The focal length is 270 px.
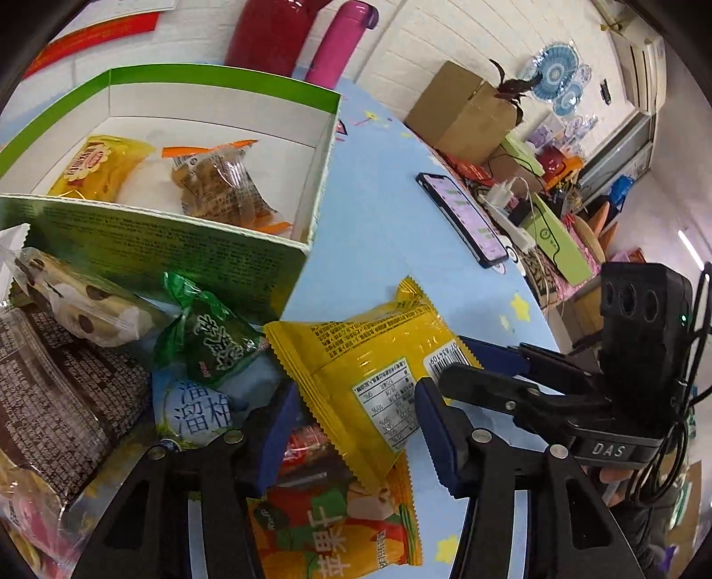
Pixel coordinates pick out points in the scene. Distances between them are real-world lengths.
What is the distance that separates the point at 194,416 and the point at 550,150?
1613 millimetres

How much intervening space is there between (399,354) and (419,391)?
0.023 metres

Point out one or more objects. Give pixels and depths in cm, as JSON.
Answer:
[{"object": "orange packet", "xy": [337, 516], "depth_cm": 9.0}]

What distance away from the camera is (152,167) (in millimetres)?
153

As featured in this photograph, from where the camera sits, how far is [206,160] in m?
0.126

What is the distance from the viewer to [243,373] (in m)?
0.130

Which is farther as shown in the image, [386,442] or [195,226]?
[386,442]

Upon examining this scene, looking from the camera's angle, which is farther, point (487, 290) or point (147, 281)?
point (487, 290)

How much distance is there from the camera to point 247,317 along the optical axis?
0.133 m

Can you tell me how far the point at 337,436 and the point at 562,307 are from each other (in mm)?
2529

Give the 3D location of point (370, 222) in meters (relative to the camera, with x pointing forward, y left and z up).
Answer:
(0.227, -0.011, 0.078)

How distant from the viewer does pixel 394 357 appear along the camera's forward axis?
0.125 meters

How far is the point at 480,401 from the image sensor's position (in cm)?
12.0

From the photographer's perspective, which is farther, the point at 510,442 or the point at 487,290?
the point at 487,290

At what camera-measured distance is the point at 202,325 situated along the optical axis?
0.319 ft

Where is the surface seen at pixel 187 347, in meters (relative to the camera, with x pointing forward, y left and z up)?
(0.095, 0.068, -0.014)

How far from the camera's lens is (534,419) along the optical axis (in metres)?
0.100

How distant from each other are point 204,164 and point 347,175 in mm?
155
